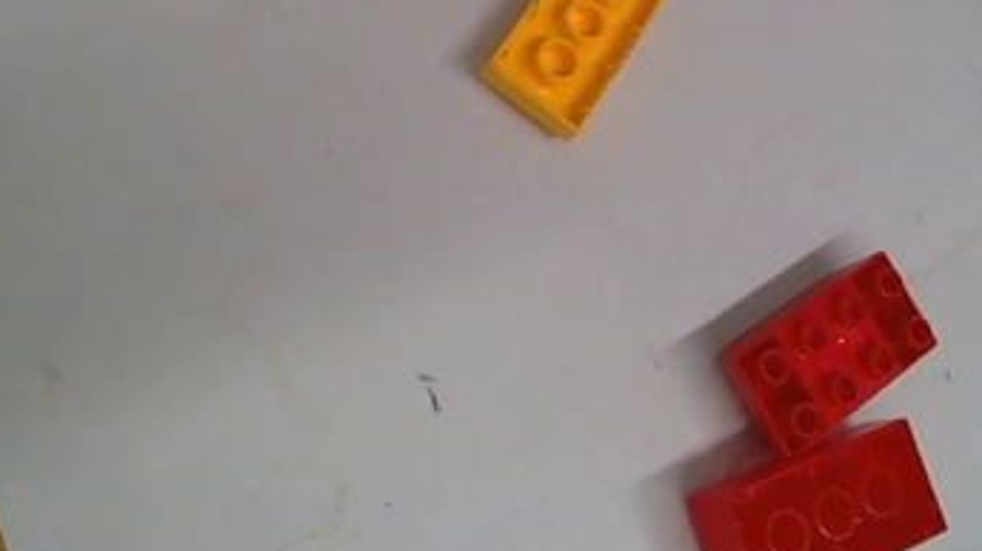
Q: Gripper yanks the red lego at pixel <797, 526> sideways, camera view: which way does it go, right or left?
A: Left
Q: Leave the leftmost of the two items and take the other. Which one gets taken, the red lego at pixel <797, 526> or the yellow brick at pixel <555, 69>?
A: The red lego
